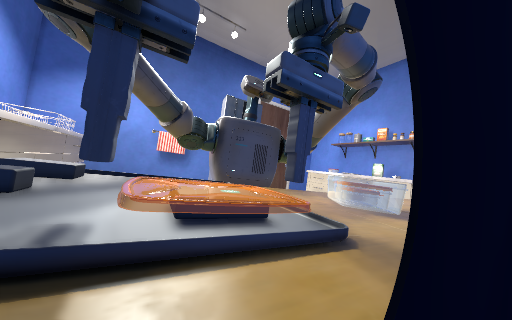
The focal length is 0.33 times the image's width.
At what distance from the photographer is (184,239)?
0.112 metres

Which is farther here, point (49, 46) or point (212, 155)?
point (49, 46)

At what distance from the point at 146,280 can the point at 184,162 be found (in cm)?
268.3

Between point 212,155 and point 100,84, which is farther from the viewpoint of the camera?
point 212,155

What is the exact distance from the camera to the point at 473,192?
2.2cm

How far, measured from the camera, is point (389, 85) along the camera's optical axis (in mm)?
2674

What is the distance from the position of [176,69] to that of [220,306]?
2967 mm

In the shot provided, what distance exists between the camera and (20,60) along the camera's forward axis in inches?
67.18

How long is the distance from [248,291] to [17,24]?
9.388 ft

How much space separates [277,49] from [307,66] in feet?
9.443

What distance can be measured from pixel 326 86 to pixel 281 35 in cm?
263.8

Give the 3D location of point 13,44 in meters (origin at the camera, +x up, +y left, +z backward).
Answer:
(1.004, 2.108, -1.602)

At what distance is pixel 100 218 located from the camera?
0.150 m

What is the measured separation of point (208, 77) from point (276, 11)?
1230mm

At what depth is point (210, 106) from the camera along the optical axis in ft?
9.051

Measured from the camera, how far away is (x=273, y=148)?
825 mm

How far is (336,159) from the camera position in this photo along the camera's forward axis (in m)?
3.268

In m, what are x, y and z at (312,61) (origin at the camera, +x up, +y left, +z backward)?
(0.143, -0.082, -0.267)

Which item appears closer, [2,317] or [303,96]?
[2,317]

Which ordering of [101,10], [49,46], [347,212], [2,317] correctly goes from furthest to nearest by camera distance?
[49,46] > [347,212] > [101,10] > [2,317]

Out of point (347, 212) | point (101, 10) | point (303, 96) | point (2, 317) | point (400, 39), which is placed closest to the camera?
point (2, 317)

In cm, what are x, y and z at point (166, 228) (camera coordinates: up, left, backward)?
(-5.5, 7.2, -14.8)

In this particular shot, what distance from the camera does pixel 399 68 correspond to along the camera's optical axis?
8.502 feet
